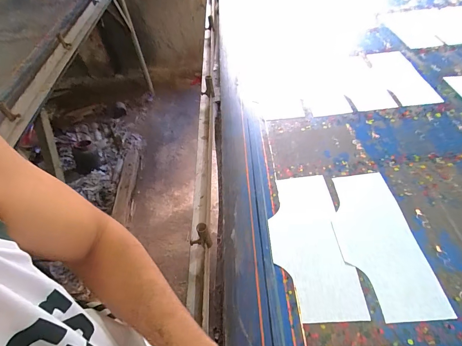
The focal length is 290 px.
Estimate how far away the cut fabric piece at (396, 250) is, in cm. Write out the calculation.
Edges: (342, 177), (417, 321)
Real size ≈ 30.0 cm
Size in pixels = sqrt((417 - 342)^2 + (321 - 177)^2) = 162 px
Depth = focal length * real size / size in pixels = 290 * 30.0 / 162 = 53.7 cm
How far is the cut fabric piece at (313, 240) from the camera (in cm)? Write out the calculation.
Edges: (284, 179), (334, 321)
Real size ≈ 28.2 cm
Size in pixels = sqrt((334 - 284)^2 + (321 - 179)^2) = 151 px
Depth = focal length * real size / size in pixels = 290 * 28.2 / 151 = 54.2 cm
